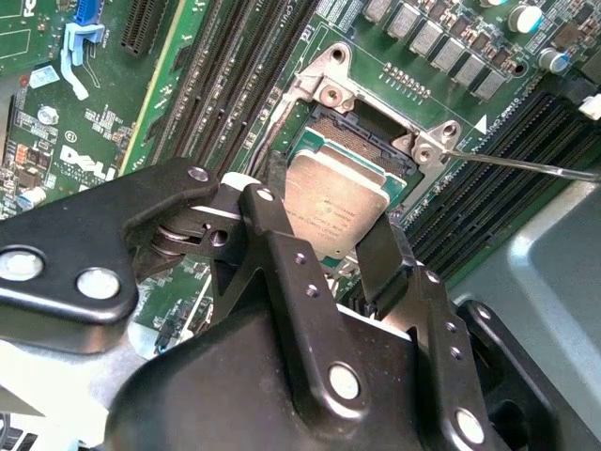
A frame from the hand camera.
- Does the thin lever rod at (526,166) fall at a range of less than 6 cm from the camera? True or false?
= false
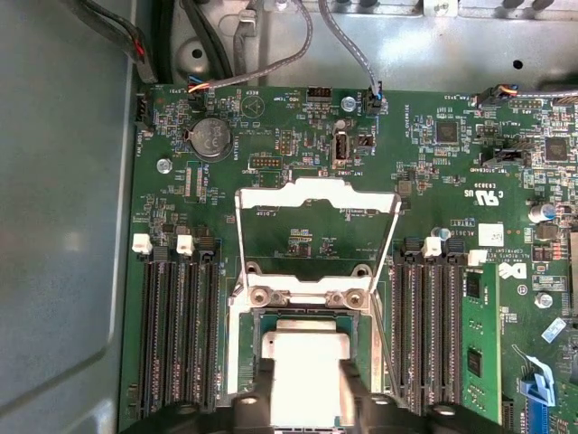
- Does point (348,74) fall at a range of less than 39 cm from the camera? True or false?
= true
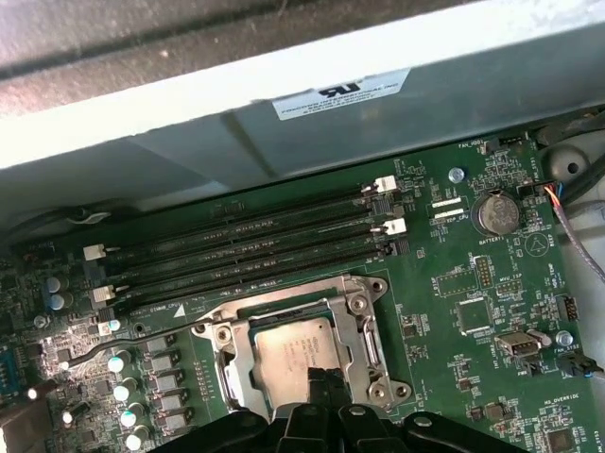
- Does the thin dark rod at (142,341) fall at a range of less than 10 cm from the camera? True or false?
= false
